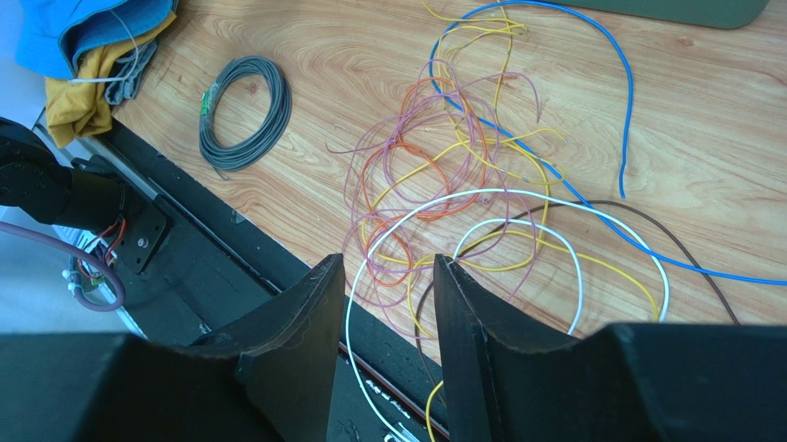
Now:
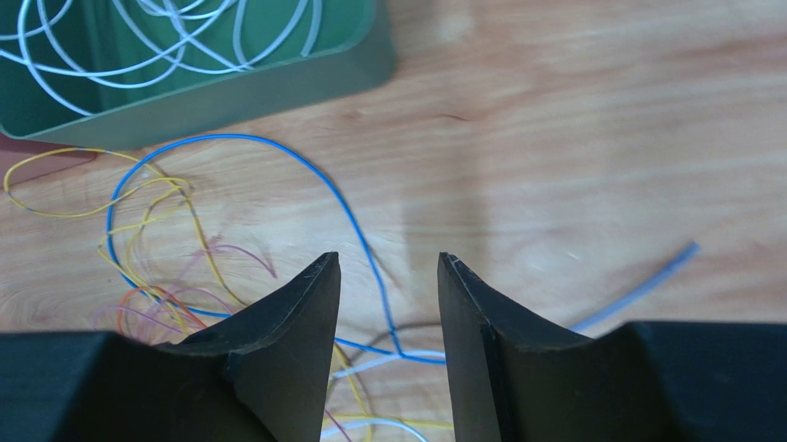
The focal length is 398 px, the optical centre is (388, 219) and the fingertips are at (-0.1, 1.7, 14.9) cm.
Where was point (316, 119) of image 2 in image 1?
[652, 33]
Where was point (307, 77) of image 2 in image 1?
out of view
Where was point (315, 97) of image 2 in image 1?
[664, 16]
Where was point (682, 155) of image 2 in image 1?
out of view
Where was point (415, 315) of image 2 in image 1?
[630, 202]
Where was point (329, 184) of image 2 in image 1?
[629, 80]
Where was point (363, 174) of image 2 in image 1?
[661, 86]
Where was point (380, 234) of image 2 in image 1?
[644, 133]
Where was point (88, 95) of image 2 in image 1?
out of view
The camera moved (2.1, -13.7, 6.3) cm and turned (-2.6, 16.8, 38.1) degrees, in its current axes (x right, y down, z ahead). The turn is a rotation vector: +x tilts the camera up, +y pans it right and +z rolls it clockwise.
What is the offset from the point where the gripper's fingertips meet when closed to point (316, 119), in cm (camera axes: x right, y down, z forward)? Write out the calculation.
Same point in image 1: (652, 33)
Lens distortion: small
With the camera's turn undone = (652, 33) rotated by (2.6, -16.8, -38.1) degrees = (363, -52)
Shift in y = -52 - 119 = -171 px
Pixels from centre = -52 - 219 = -271 px
Depth = (focal length * move down - pixels from centre * move ahead) / shift = (398 * (-13.7) - (-271) * 6.3) / (-171) = (-5452.6 - (-1707.3)) / (-171) = -3745.3 / (-171) = 21.9 cm
Right of the camera = (x - centre x) * depth / focal length = (316 - 388) * 21.9 / 398 = -4.0 cm
Down from the camera = (y - centre y) * depth / focal length = (119 - 219) * 21.9 / 398 = -5.5 cm
From the fingertips = (right, down, depth) - fingertips = (-4.0, -5.5, 21.9) - (-0.1, 1.7, 14.9) = (-3.9, -7.2, 7.0) cm
Between the fingers? no
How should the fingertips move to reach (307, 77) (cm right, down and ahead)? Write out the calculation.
Same point in image 1: out of view, so can't triangulate
Estimated depth: about 16.8 cm
Right of the camera = (x - centre x) * depth / focal length = (307 - 388) * 16.8 / 398 = -3.4 cm
Down from the camera = (y - centre y) * depth / focal length = (77 - 219) * 16.8 / 398 = -6.0 cm
From the fingertips = (right, down, depth) - fingertips = (-3.4, -6.0, 16.8) - (-0.1, 1.7, 14.9) = (-3.3, -7.7, 1.9) cm
Between the fingers? no
